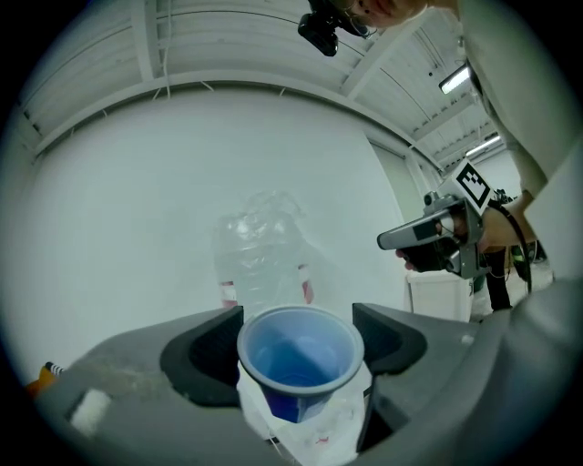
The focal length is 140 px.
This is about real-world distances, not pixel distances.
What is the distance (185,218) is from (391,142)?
291.7cm

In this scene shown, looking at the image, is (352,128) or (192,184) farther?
(352,128)

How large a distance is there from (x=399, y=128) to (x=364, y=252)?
2.507 meters

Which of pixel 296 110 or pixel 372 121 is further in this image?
pixel 372 121

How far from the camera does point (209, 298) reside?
0.492 meters

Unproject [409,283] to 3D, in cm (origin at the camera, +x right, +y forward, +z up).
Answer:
(99.5, 93.7, -41.4)

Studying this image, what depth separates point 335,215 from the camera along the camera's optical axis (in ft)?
2.686

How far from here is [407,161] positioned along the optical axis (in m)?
2.091

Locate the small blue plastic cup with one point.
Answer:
(298, 351)

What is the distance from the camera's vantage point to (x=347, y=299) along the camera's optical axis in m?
0.698

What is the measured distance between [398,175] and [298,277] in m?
2.424

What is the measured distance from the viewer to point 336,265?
73.0 cm

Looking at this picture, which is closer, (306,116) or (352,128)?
(306,116)

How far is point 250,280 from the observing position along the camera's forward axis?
0.257 meters

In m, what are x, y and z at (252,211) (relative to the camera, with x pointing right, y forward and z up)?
(-0.090, 0.294, 0.053)

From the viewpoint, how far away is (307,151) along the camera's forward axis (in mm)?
890

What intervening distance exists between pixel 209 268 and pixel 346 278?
27.37 inches

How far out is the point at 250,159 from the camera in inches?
28.46
